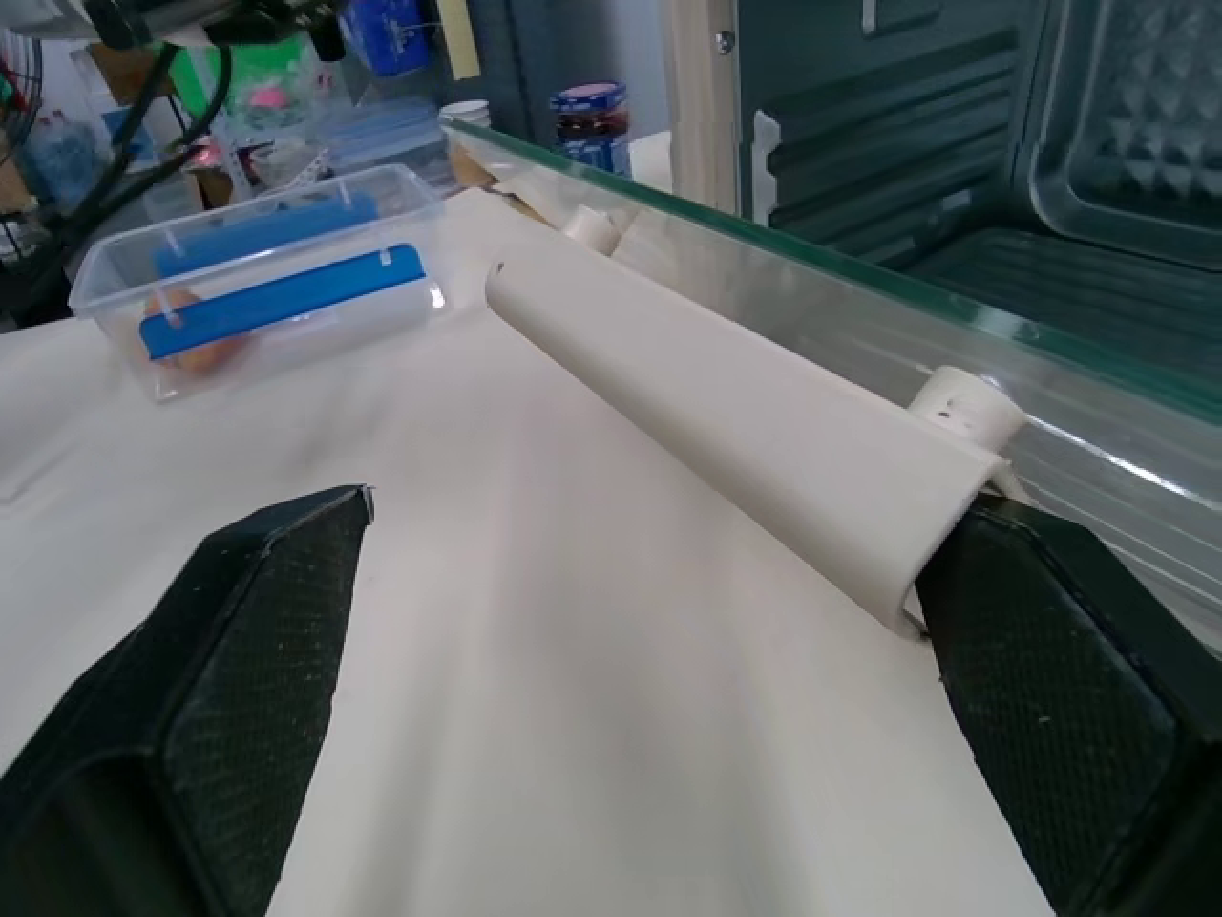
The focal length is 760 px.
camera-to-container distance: 15.6 in
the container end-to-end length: 7.1 in
